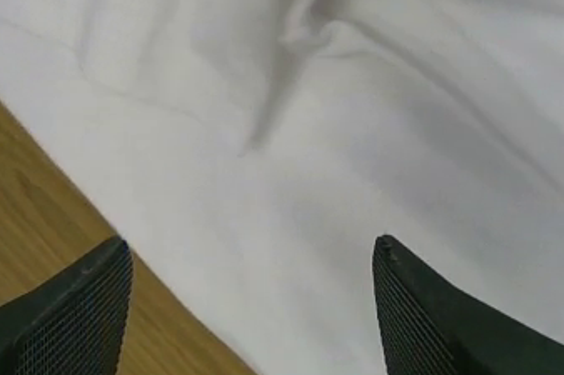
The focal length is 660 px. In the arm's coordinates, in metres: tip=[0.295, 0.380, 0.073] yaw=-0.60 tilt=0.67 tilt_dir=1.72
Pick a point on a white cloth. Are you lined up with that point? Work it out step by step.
White cloth: pixel (473, 10)
Going straight down, the gripper lands at: (343, 165)
Offset right in the picture ≈ 0.034 m
Offset up in the picture ≈ 0.048 m
Picture right, in the arm's axes = (cos(yaw), sin(yaw)) = (cos(-0.60), sin(-0.60)) = (0.825, -0.565)
Picture up, in the arm's axes = (-sin(yaw), cos(yaw)) = (0.565, 0.825)
Move = offset right × picture right + offset up × picture up = 0.034 × (0.825, -0.565) + 0.048 × (0.565, 0.825) = (0.055, 0.020) m
Goal = tip + move = (0.295, 0.380) + (0.055, 0.020) = (0.350, 0.400) m
Length of the move = √(0.055² + 0.020²) = 0.059 m
Lined up (within 0.02 m)? 0.059 ≥ 0.02, so no
